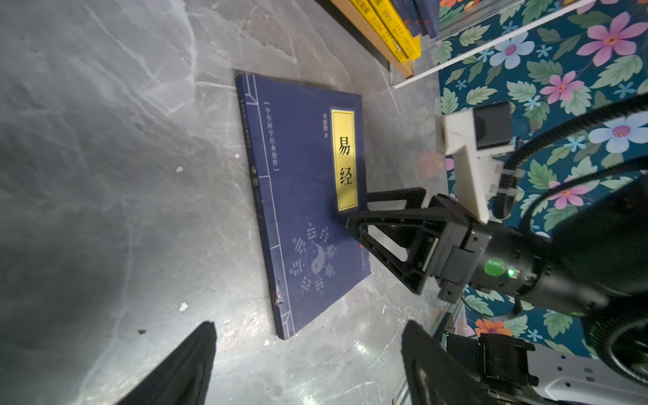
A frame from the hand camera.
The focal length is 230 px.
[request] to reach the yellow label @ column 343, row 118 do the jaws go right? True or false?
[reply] true
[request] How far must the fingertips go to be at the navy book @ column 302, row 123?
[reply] 157 millimetres
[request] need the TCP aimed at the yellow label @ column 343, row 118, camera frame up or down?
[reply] up
